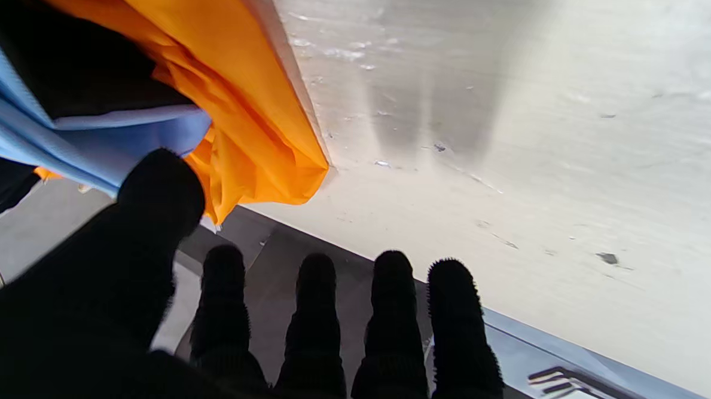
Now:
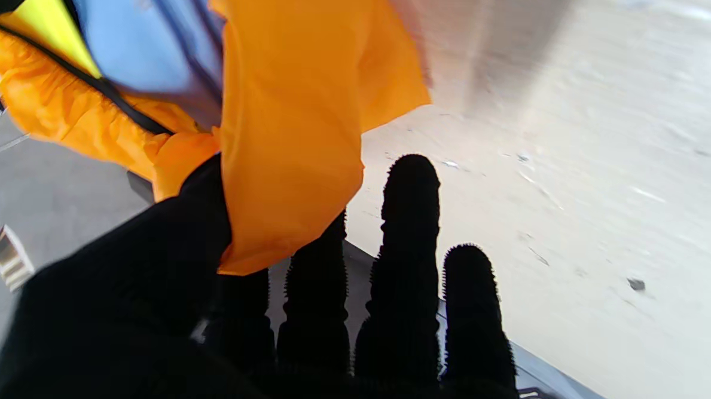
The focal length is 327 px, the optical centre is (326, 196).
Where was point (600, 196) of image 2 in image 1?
[530, 175]
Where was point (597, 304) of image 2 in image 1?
[580, 280]
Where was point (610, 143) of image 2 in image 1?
[514, 120]
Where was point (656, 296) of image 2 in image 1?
[633, 267]
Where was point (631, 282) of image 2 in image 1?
[602, 256]
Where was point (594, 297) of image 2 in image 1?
[574, 274]
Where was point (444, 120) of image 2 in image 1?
[354, 123]
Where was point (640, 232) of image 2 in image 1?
[586, 206]
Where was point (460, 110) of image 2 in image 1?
[362, 110]
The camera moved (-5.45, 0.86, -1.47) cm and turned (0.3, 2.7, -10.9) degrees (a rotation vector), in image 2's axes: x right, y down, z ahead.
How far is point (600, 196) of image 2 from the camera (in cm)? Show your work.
Same point in image 1: (530, 175)
Lens distortion: small
With the camera's turn undone = (530, 175) rotated by (-0.3, -2.7, 10.9) degrees = (509, 214)
Shift in x = 509 - 600 = -91 px
Pixels from centre = 509 - 326 = 183 px
Depth = (focal length × move right - pixels from centre × move ahead) / shift = (327 × (-5.45) - 183 × (-1.47)) / (-91) = (-1782.15 - (-269.01)) / (-91) = -1513.14 / (-91) = 16.6 cm
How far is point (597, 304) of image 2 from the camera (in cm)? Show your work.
Same point in image 1: (580, 280)
Lens distortion: small
With the camera's turn undone = (580, 280) rotated by (-0.3, -2.7, 10.9) degrees = (537, 323)
Shift in x = 537 - 597 = -60 px
Pixels from centre = 537 - 326 = 211 px
Depth = (focal length × move right - pixels from centre × move ahead) / shift = (327 × (-5.45) - 211 × (-1.47)) / (-60) = (-1782.15 - (-310.17)) / (-60) = -1471.98 / (-60) = 24.5 cm
